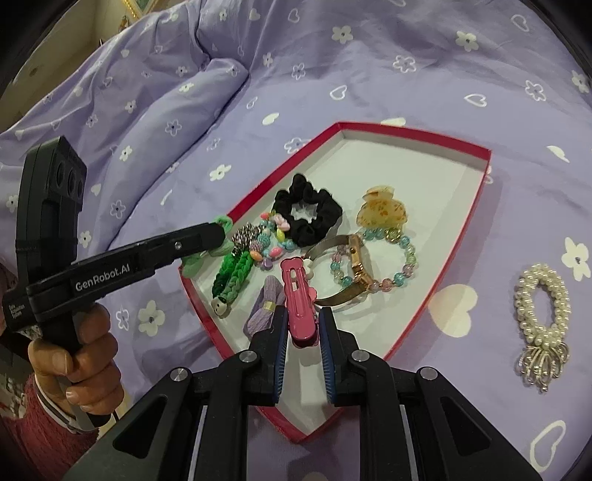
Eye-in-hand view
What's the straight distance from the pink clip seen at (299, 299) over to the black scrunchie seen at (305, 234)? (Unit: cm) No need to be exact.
8 centimetres
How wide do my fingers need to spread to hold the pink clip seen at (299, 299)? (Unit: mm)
15 millimetres
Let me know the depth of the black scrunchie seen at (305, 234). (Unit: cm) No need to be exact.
19 centimetres
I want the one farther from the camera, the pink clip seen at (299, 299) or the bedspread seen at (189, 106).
the bedspread
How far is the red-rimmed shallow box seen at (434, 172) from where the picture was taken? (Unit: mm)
198 millimetres
